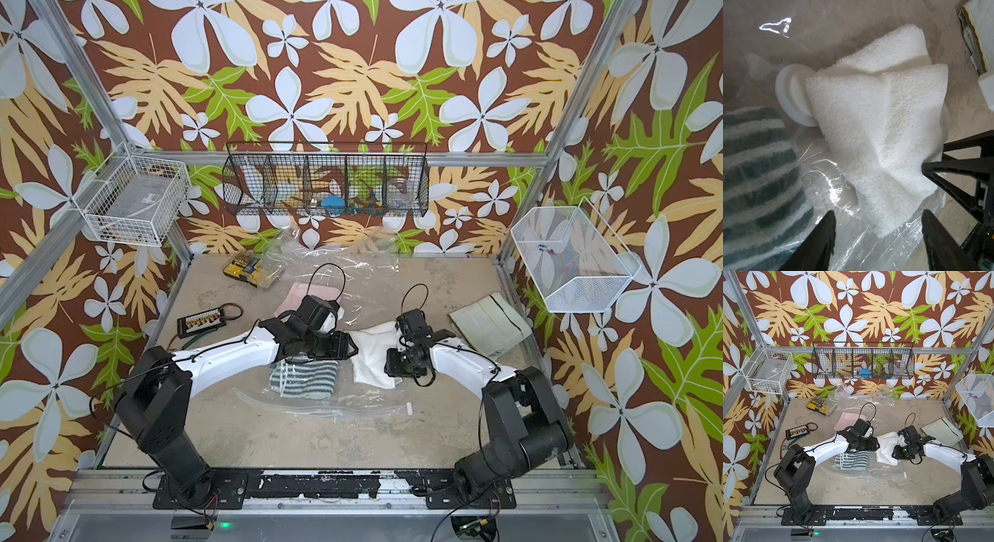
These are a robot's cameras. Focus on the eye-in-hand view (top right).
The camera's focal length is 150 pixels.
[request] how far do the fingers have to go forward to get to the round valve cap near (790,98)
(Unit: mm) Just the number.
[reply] 63
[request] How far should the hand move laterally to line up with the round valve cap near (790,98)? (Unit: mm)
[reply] left 76
